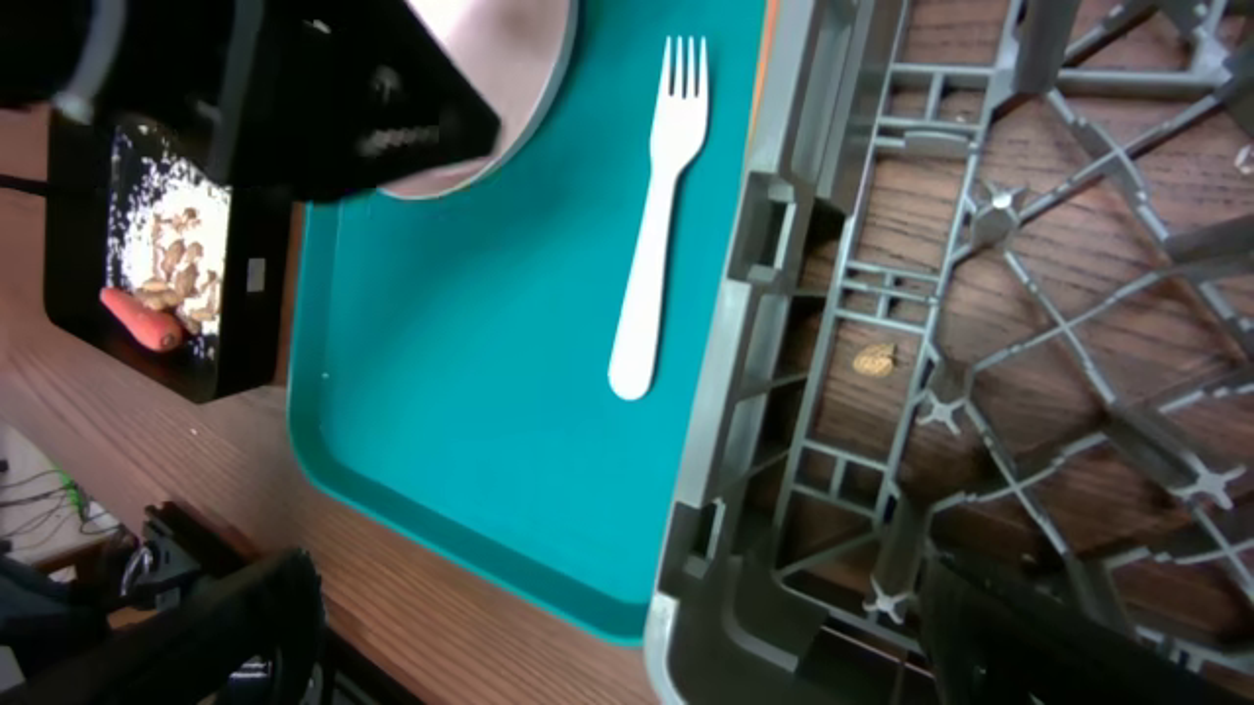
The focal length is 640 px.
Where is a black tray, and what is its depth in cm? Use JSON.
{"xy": [202, 378], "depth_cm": 46.0}
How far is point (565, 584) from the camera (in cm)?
32.7
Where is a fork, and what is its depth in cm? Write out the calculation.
Location: (680, 114)
Edges: (631, 401), (694, 40)
Span in pixels = sqrt((694 - 631)^2 + (401 - 40)^2) = 366 px
Real span ≈ 16.2 cm
Depth = focal length * real span / span in pixels = 640 * 16.2 / 366 = 28.3 cm
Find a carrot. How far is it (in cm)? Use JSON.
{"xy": [149, 324], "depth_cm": 49.0}
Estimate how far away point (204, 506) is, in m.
0.509
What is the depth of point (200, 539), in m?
0.493
